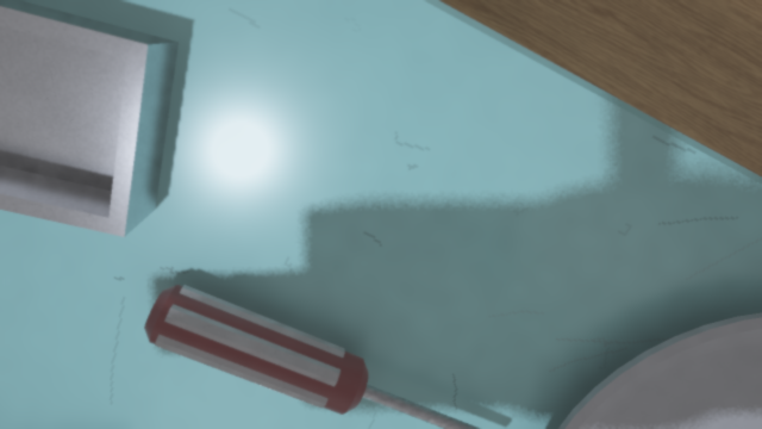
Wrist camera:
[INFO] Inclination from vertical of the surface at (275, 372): 83°
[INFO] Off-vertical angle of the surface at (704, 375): 90°
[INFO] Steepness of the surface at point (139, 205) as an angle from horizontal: 90°
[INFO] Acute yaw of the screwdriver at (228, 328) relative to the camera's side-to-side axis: 26°
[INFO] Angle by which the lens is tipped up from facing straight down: 19°
